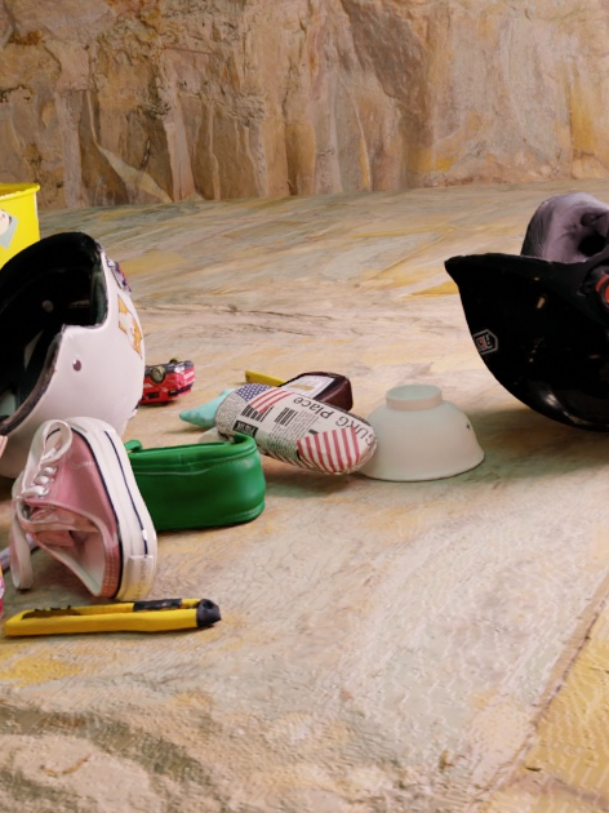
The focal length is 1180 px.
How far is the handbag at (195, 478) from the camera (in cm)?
101.1
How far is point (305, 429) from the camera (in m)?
1.036
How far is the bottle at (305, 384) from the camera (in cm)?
117.3
